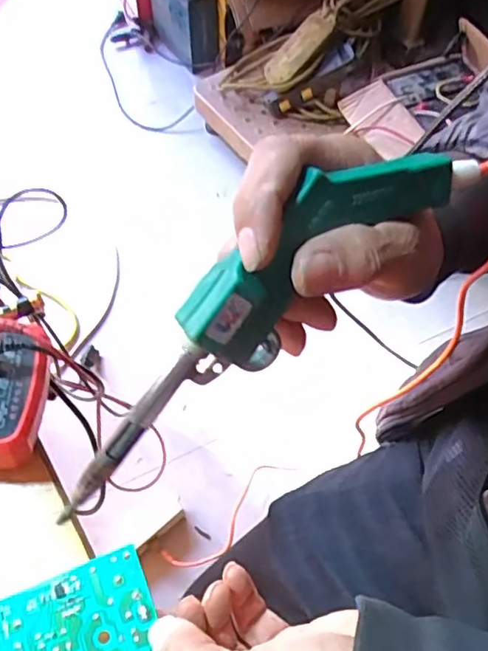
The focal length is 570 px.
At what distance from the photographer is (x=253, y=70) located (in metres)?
1.210

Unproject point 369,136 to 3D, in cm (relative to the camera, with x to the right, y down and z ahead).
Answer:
(23.1, -34.4, 105.9)

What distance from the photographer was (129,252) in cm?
126.8

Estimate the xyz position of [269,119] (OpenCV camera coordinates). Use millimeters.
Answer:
(55, -427, 1225)

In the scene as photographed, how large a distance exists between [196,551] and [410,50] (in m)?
1.146

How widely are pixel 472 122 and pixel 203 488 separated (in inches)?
26.90

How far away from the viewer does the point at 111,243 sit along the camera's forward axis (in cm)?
127.1

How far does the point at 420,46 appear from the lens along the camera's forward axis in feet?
4.300

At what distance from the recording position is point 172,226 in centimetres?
127.2

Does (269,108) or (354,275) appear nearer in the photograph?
(354,275)

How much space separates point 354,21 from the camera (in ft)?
3.852

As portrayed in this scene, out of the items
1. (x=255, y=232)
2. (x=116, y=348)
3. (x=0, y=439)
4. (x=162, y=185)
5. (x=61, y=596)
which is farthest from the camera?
(x=162, y=185)

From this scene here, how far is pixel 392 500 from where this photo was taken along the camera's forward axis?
1.596 ft

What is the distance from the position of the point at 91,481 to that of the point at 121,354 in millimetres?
806

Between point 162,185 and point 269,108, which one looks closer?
point 269,108

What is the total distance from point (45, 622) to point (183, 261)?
1069 mm

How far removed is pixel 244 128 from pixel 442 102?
1.302ft

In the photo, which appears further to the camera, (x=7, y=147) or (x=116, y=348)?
(x=7, y=147)

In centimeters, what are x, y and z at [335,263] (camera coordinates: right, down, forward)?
(3.6, -2.4, 22.6)

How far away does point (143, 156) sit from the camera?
132.1 cm

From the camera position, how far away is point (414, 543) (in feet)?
1.466

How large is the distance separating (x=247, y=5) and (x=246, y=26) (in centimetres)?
4.6

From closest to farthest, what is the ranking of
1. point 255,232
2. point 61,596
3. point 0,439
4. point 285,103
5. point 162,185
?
point 255,232, point 61,596, point 0,439, point 285,103, point 162,185
